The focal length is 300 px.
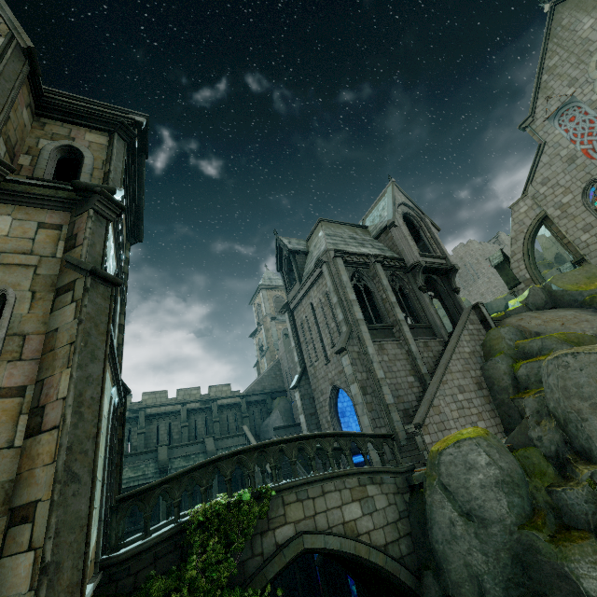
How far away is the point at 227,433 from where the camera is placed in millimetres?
28750

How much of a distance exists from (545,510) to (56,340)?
1208cm

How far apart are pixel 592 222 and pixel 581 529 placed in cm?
2074

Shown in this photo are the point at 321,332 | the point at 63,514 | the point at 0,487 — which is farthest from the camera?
the point at 321,332

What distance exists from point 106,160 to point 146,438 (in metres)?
24.2

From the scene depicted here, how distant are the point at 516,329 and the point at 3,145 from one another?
869 inches

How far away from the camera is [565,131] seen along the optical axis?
21.2 metres

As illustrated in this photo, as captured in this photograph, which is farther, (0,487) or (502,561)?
(502,561)

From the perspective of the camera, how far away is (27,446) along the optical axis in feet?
14.7

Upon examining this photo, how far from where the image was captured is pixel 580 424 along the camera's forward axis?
8.20 meters

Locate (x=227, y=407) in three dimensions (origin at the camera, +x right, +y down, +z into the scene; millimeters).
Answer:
(-7172, 10922, 30000)

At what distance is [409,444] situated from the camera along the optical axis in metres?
13.2

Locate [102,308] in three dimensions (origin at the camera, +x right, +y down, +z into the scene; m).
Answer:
(-3.73, 0.19, 5.68)

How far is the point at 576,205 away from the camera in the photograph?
20.5 m

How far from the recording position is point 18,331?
5297 millimetres

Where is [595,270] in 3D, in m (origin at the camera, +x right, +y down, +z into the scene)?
(18.15, -1.74, 18.23)

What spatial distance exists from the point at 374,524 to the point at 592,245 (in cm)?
2269

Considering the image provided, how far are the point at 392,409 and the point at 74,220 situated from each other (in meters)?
14.3

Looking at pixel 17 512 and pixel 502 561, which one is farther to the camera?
pixel 502 561

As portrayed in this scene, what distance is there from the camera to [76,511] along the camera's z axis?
13.4 ft

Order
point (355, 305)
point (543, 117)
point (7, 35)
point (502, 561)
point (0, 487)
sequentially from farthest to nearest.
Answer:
point (543, 117) > point (355, 305) > point (7, 35) > point (502, 561) > point (0, 487)

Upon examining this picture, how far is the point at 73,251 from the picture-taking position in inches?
245

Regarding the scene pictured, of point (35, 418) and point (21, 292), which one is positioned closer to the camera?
point (35, 418)
